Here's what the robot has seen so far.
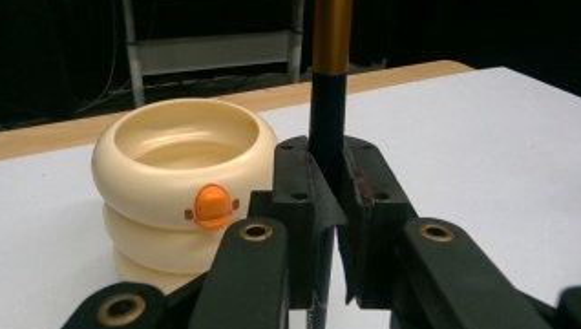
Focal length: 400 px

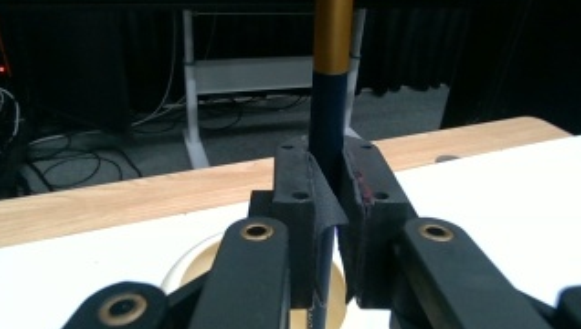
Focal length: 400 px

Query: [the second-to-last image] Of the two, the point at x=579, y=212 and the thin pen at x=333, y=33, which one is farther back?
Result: the point at x=579, y=212
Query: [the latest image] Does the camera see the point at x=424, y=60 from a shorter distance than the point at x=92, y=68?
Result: no
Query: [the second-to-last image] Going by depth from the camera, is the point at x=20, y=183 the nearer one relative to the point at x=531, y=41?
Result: yes
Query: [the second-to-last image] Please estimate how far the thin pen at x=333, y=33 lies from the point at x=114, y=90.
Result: approx. 1956 mm
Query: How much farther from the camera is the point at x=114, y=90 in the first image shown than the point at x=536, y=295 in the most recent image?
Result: 1499 mm
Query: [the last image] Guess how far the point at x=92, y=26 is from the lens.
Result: approx. 1324 mm
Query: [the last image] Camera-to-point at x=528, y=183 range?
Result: approx. 452 mm
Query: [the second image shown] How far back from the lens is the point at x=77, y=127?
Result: approx. 1816 mm
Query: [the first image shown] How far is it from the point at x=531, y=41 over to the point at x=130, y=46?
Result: approx. 1405 mm
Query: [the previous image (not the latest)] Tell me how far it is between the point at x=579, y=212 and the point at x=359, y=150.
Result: approx. 349 mm
